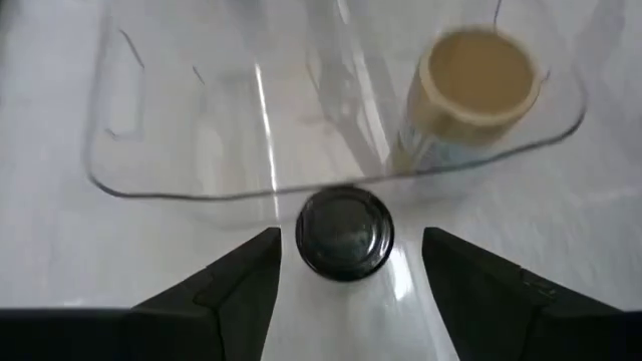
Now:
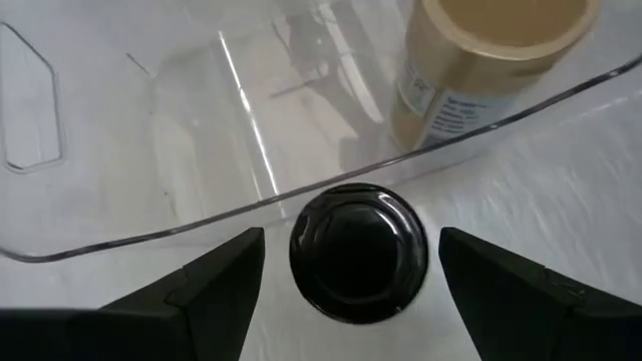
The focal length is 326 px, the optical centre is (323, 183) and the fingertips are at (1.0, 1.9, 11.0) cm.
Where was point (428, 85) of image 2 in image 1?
[418, 132]
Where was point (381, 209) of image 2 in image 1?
[364, 207]
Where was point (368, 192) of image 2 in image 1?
[358, 192]
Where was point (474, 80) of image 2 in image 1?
[452, 133]
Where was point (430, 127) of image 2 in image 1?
[418, 164]
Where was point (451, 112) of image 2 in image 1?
[434, 154]
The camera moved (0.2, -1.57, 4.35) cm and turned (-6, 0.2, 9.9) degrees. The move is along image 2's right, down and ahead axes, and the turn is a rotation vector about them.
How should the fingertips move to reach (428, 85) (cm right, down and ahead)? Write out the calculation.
In image 1: (418, 132)
Lens distortion: small
Corrected for the turn = (418, 132) rotated by (6, -0.2, -9.9) degrees = (406, 81)
Parallax in x = 406 − 428 = -22 px
Pixels from centre = 406 − 323 = 83 px
Depth = (focal length × move right − pixels from centre × move ahead) / parallax = (326 × 0.2 − 83 × 4.35) / (-22) = (65.2 − 361.05) / (-22) = -295.85 / (-22) = 13.4 cm
Right of the camera = (x − centre x) × depth / focal length = (428 − 323) × 13.4 / 326 = 4.3 cm
Down from the camera = (y − centre y) × depth / focal length = (85 − 183) × 13.4 / 326 = -4.0 cm
Offset = (right, down, depth) − fingertips = (4.3, -4.0, 13.4) − (1.0, 1.9, 11.0) = (3.3, -5.9, 2.4) cm
Is that point where the fingertips would close? no
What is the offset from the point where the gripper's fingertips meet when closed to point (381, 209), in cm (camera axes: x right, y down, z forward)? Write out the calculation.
In image 1: (364, 207)
Lens distortion: small
Corrected for the turn = (364, 207) rotated by (6, -0.2, -9.9) degrees = (363, 166)
Parallax in y = 166 − 209 = -43 px
Pixels from centre = 166 − 183 = -17 px
Depth = (focal length × move down − pixels from centre × move ahead) / parallax = (326 × (-1.57) − (-17) × 4.35) / (-43) = (-511.82 − (-73.95)) / (-43) = -437.87 / (-43) = 10.2 cm
Right of the camera = (x − centre x) × depth / focal length = (381 − 323) × 10.2 / 326 = 1.8 cm
Down from the camera = (y − centre y) × depth / focal length = (209 − 183) × 10.2 / 326 = 0.8 cm
Offset = (right, down, depth) − fingertips = (1.8, 0.8, 10.2) − (1.0, 1.9, 11.0) = (0.8, -1.1, -0.8) cm
Is that point where the fingertips would close? maybe
